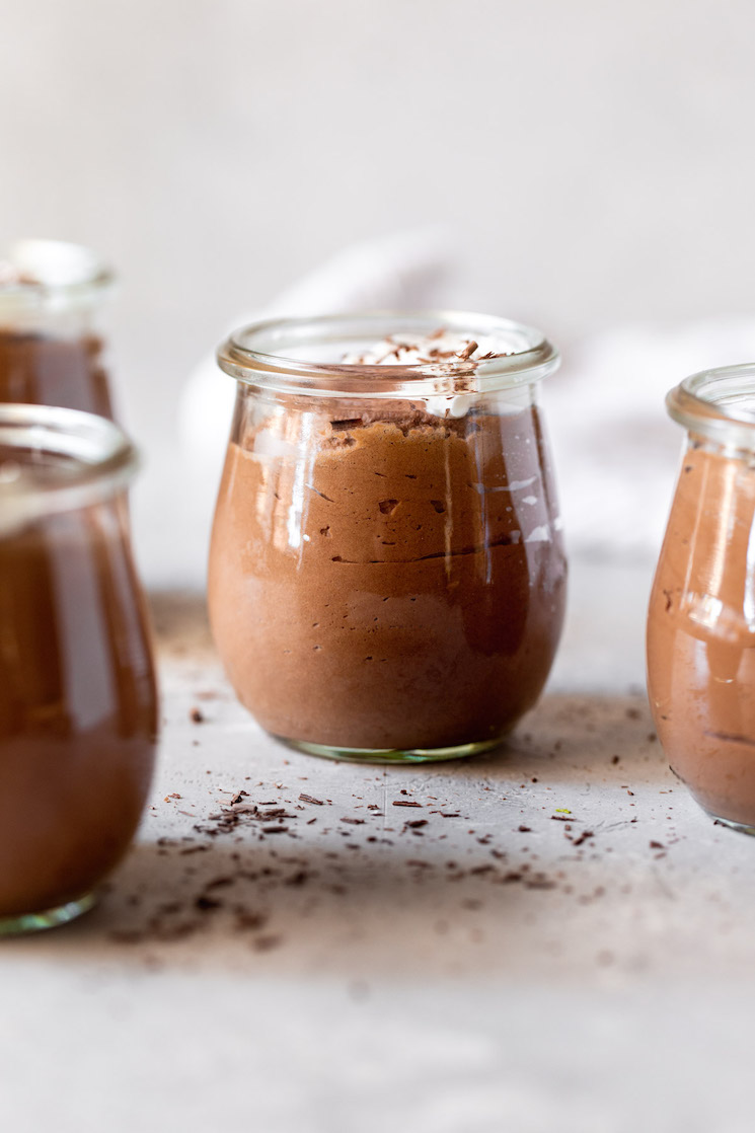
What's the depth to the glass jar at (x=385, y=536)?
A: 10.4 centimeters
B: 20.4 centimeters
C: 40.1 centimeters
C
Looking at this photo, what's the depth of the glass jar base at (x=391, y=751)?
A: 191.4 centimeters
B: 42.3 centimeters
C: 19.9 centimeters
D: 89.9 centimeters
B
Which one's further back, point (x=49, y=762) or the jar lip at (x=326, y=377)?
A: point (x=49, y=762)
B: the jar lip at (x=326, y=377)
B
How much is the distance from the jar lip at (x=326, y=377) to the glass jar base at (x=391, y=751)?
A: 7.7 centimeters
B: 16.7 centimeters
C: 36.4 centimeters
A
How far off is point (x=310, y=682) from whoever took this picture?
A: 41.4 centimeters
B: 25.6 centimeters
A
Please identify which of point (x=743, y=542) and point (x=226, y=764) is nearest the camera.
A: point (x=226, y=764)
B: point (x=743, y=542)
B
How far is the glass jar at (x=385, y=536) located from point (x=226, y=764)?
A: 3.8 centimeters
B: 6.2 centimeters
B
